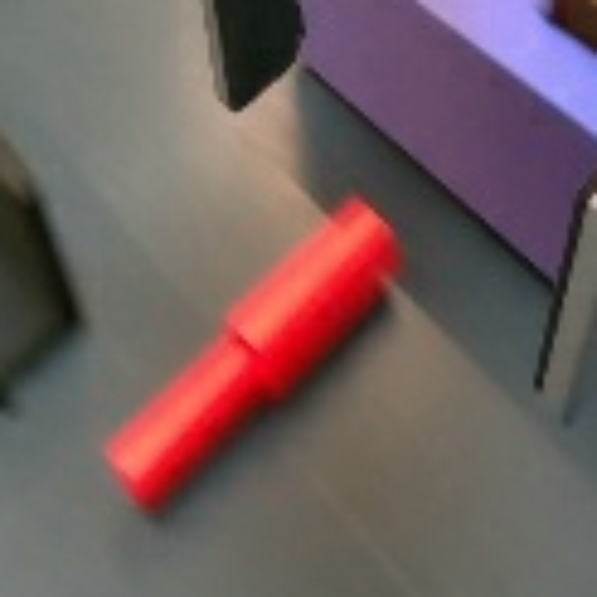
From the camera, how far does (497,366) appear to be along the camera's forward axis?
23.9cm

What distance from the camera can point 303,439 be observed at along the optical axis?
0.231 meters

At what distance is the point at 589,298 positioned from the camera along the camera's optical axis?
0.113 meters

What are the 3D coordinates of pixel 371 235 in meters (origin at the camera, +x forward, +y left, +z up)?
(0.243, -0.024, 0.015)

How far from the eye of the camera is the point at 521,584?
0.666 ft

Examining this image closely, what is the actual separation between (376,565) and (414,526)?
15 millimetres

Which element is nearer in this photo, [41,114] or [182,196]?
[182,196]

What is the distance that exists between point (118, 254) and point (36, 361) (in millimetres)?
41

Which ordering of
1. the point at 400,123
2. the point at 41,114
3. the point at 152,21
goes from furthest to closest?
the point at 152,21 > the point at 41,114 > the point at 400,123

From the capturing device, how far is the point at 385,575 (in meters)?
0.207

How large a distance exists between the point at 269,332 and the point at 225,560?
0.051m

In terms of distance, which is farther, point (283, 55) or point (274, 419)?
point (274, 419)

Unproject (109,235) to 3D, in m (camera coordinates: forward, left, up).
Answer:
(0.279, 0.067, 0.017)

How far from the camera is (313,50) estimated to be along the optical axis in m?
0.305

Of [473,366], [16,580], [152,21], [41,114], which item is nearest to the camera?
[16,580]

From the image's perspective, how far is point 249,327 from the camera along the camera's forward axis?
228 millimetres

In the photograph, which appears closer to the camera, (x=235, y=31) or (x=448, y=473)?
(x=235, y=31)

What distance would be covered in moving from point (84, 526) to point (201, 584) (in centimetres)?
3.8

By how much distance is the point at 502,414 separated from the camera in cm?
23.0

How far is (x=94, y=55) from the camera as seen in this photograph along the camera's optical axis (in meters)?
0.331

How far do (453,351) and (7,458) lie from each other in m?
0.141

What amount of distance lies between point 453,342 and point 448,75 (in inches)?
2.59

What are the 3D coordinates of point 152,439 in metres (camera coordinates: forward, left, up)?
(0.215, 0.040, -0.030)
